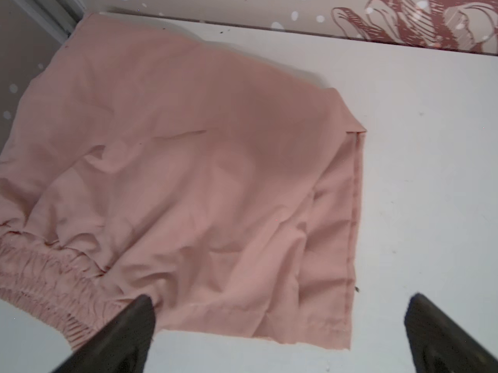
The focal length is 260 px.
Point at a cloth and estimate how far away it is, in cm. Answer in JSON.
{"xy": [173, 184], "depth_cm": 23.0}
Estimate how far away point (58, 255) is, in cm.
20.4
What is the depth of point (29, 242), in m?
0.203
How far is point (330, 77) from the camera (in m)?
0.300
